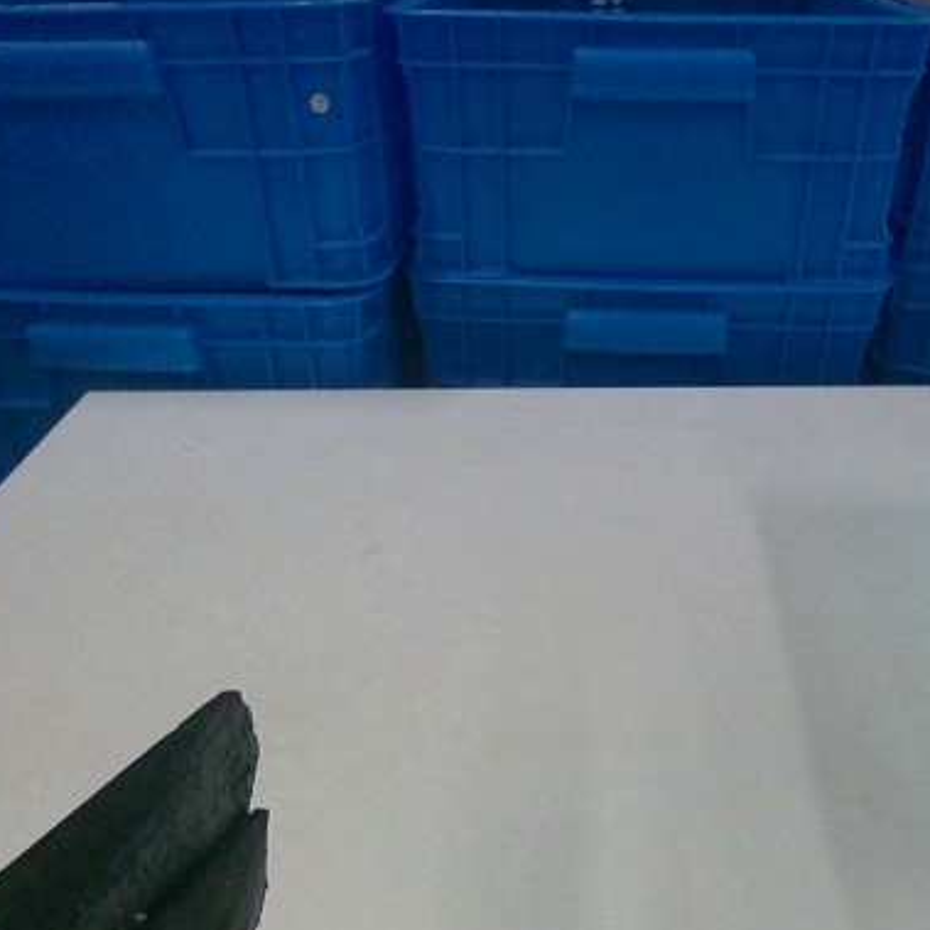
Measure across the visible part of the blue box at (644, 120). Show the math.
Physical size ≈ 29.2 cm
Opposite edges: (413, 120), (904, 120)
Size in pixels = 904 - 413 = 491 px
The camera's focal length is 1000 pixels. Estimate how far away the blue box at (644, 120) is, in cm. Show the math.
Distance = focal length * physical size / size in pixels = 1000 * 29.2 / 491 = 59.5 cm
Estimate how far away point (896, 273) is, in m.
0.68
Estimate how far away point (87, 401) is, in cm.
60.0
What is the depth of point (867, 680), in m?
0.40
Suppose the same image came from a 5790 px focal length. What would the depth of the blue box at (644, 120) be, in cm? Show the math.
Distance = focal length * physical size / size in pixels = 5790 * 29.2 / 491 = 344.3 cm
